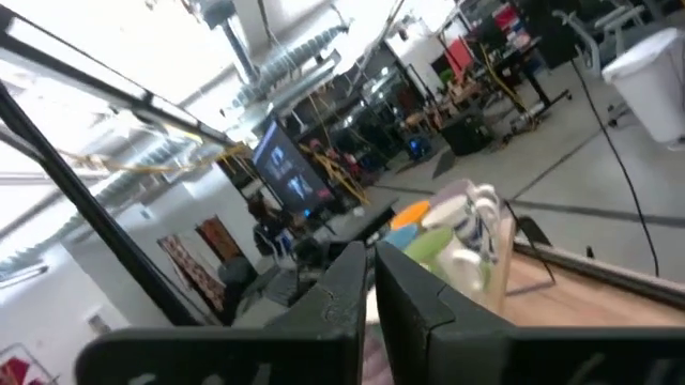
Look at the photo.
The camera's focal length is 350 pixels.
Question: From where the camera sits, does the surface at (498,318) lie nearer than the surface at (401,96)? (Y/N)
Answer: Y

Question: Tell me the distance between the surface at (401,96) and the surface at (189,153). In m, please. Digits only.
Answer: 3.05

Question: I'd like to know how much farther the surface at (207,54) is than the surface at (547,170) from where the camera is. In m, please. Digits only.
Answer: 0.55

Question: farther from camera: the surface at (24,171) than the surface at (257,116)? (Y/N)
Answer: N

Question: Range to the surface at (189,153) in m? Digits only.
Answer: 4.58

